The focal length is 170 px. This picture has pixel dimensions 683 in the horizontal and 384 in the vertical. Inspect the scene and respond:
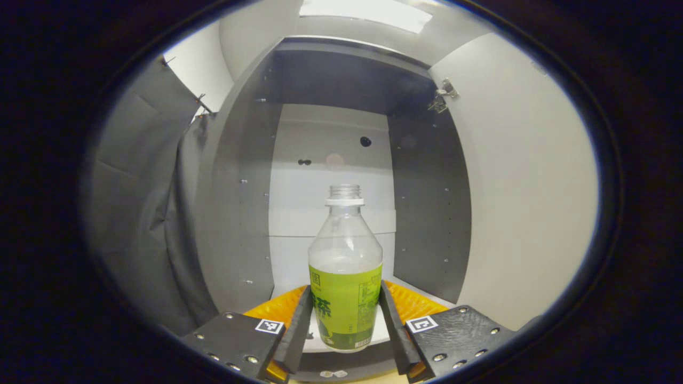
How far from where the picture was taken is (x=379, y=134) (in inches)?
20.73

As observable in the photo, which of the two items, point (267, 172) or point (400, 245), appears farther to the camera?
point (400, 245)

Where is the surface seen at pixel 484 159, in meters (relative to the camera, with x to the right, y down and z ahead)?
(0.234, -0.063, 0.200)

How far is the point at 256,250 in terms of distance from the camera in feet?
0.89

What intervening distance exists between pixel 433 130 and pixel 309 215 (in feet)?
1.26

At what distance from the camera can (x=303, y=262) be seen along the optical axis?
1.338ft

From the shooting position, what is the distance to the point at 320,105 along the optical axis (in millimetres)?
484

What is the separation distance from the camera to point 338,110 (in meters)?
0.50

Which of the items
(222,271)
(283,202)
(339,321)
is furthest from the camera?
(283,202)

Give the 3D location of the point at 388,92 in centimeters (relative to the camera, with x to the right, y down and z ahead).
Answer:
(13.3, -32.1, 38.3)

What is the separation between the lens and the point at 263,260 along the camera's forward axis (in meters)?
0.32

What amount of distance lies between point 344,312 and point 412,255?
0.35 meters

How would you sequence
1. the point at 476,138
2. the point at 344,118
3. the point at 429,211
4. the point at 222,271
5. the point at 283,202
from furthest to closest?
the point at 344,118 → the point at 283,202 → the point at 429,211 → the point at 476,138 → the point at 222,271

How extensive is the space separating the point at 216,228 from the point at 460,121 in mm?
411

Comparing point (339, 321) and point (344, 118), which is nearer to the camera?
point (339, 321)

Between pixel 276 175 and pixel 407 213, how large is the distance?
14.42 inches

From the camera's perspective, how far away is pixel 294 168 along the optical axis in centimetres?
43.4

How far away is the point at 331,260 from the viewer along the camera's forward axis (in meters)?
0.11

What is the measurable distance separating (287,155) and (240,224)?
0.29m

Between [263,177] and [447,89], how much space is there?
0.45 metres

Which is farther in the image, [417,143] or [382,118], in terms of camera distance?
[382,118]

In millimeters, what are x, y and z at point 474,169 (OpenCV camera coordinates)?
(228, -47, 224)

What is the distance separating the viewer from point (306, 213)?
426 millimetres
